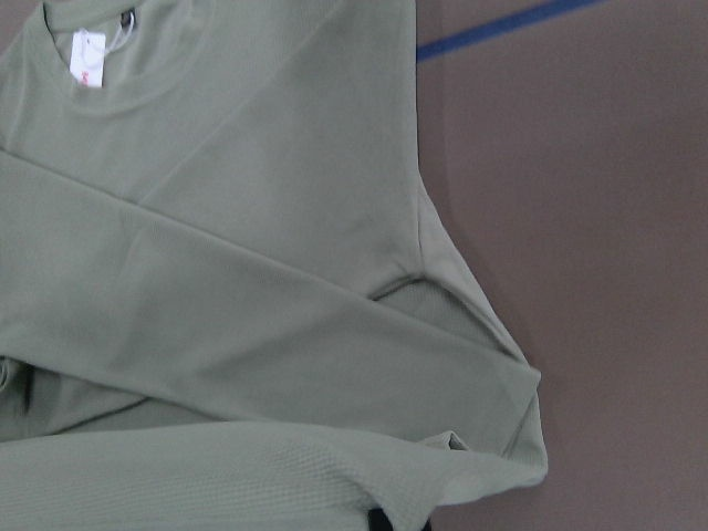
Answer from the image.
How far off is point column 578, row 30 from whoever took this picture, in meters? 0.311 meters
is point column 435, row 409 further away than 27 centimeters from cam Yes
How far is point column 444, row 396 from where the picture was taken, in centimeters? 36.0 centimeters
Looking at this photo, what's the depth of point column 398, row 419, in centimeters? 37.2 centimeters
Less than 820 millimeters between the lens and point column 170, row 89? Yes
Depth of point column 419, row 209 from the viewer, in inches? 14.0 inches
